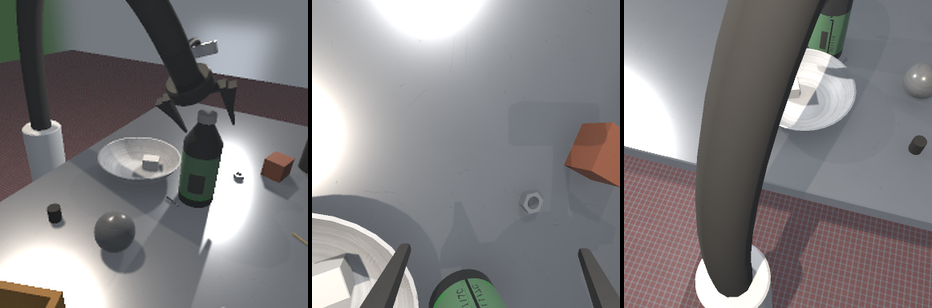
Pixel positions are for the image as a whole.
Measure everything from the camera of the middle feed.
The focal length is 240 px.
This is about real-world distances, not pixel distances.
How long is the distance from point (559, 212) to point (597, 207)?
51 mm

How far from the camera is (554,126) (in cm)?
23.7

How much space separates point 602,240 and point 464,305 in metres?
0.180

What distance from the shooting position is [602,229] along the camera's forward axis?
0.872 ft

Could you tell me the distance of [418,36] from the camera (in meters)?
0.197

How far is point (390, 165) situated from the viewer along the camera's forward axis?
0.201 m

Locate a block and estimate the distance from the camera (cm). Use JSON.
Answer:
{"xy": [322, 283], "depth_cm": 17.1}

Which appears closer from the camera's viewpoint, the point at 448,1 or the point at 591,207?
the point at 448,1

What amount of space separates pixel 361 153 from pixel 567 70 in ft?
0.672

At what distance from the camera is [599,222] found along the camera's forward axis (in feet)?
0.865

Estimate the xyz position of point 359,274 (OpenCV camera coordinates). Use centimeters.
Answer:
(-8.4, 9.6, 19.8)

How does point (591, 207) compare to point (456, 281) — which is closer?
point (456, 281)

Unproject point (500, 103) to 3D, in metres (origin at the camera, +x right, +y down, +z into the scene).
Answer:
(0.032, -0.047, 0.220)

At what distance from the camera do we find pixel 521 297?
24.5 cm

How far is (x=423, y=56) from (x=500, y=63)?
67mm

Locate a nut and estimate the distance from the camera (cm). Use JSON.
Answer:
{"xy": [535, 203], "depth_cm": 23.4}

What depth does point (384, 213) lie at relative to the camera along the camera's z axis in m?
0.203

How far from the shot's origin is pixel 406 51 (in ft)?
0.641
